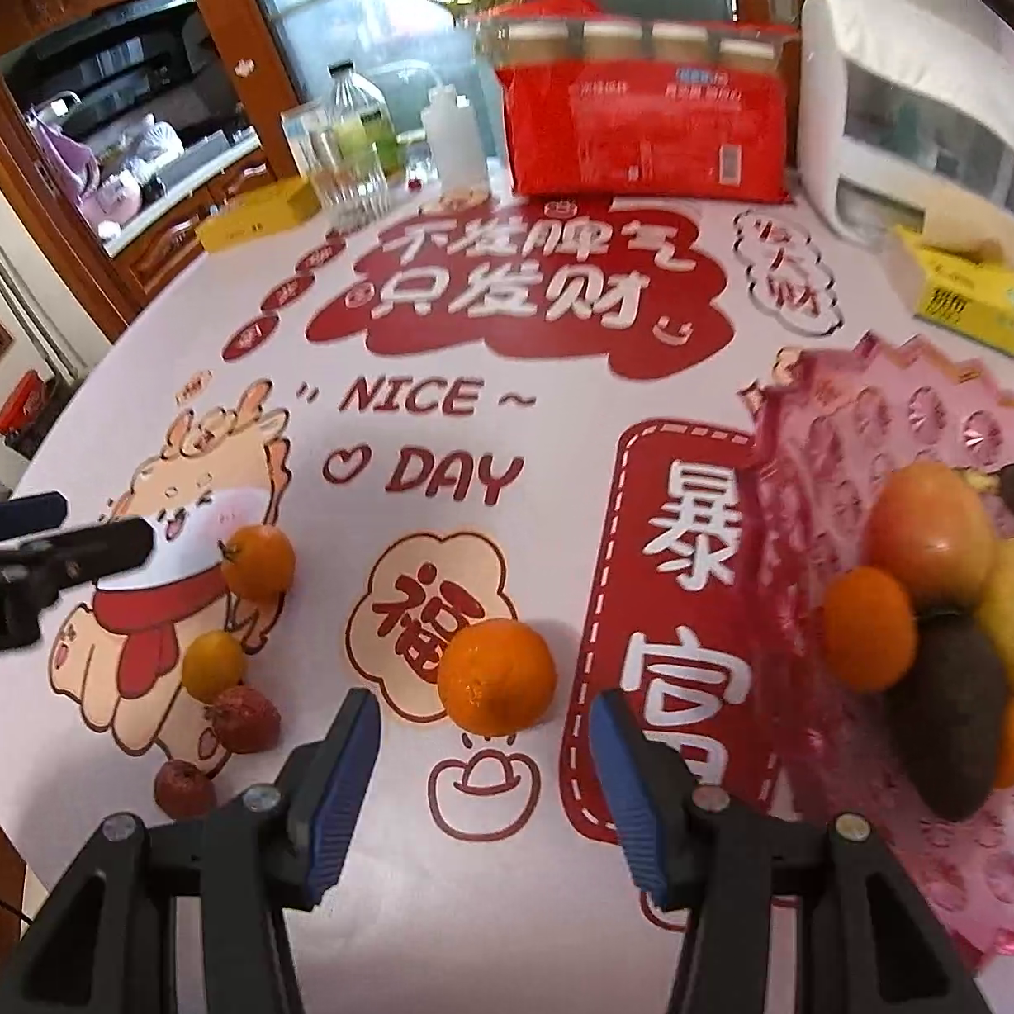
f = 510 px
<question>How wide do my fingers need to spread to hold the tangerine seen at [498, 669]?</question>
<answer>It's about 1.7 inches across.</answer>
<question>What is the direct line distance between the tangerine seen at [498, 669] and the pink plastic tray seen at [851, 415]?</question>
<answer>7.6 inches or so.</answer>
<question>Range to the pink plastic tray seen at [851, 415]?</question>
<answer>Roughly 7.0 inches from the viewpoint.</answer>
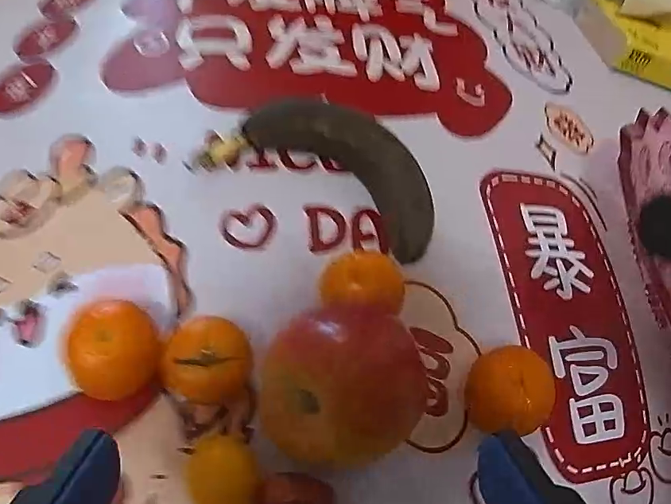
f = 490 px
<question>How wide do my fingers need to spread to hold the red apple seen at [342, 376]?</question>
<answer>It's about 2.6 inches across.</answer>
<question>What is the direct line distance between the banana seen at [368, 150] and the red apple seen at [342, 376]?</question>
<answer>5.8 inches or so.</answer>
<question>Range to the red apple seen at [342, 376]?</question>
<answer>Roughly 6.8 inches from the viewpoint.</answer>
